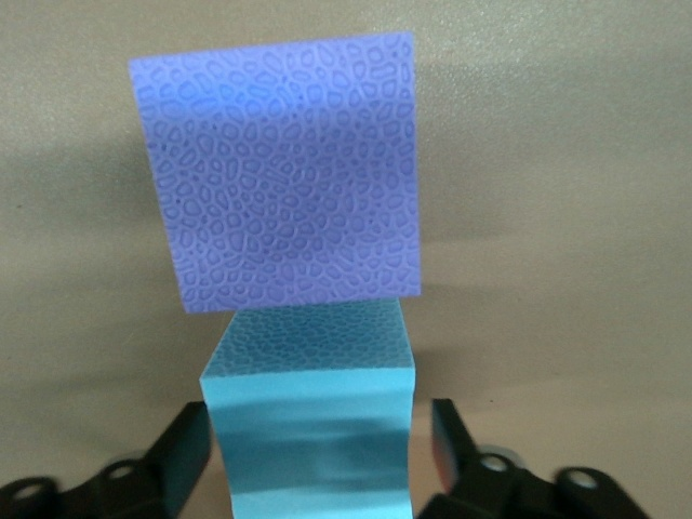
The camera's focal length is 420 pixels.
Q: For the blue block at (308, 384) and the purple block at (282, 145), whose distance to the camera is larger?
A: the blue block
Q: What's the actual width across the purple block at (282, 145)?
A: 57 mm
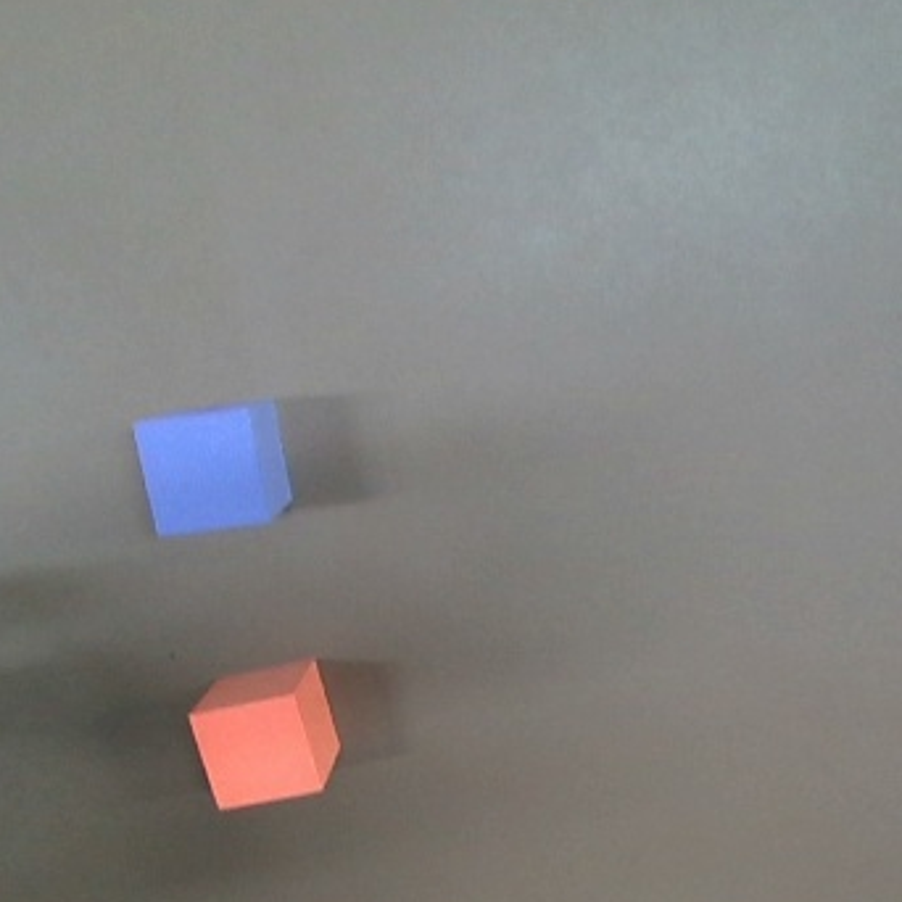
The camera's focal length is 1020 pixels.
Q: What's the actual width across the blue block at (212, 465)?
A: 72 mm
